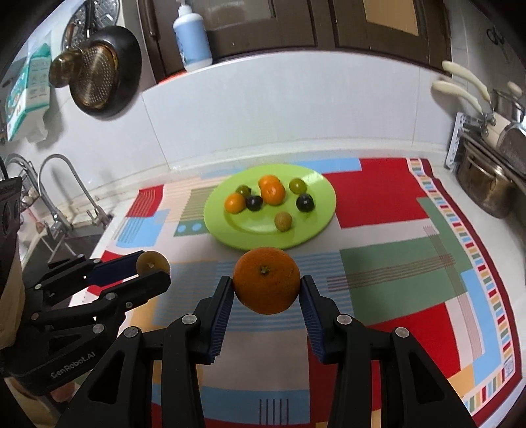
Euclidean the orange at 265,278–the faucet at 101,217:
0.528 m
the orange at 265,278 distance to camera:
0.107 m
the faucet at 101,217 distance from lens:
0.404 m
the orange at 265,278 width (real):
0.039 m
